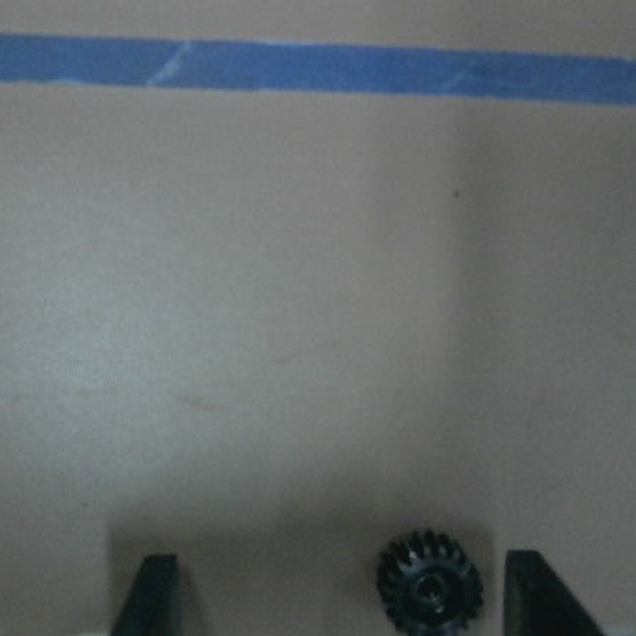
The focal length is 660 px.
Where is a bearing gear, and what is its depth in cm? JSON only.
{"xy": [430, 585], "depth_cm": 14.6}
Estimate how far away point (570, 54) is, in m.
0.14
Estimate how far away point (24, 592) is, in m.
0.15
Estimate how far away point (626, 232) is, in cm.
14.6
